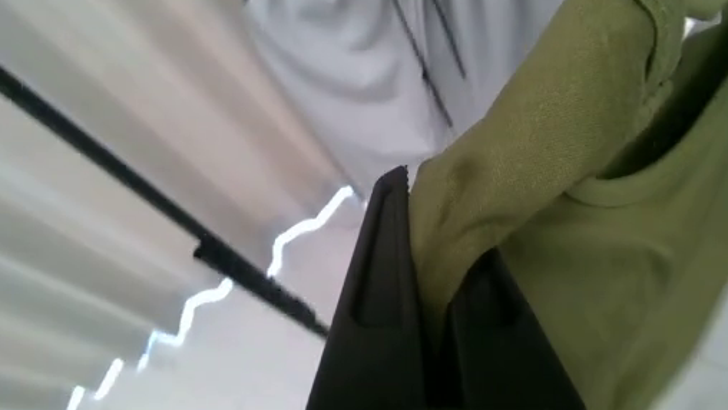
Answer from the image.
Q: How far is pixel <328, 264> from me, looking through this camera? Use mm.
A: 1526 millimetres
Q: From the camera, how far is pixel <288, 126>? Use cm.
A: 139 centimetres
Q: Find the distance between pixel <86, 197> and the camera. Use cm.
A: 126 centimetres
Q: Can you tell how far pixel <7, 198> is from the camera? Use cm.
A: 118 centimetres
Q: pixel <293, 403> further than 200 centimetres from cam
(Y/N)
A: N
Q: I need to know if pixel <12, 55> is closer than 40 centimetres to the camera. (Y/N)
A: N
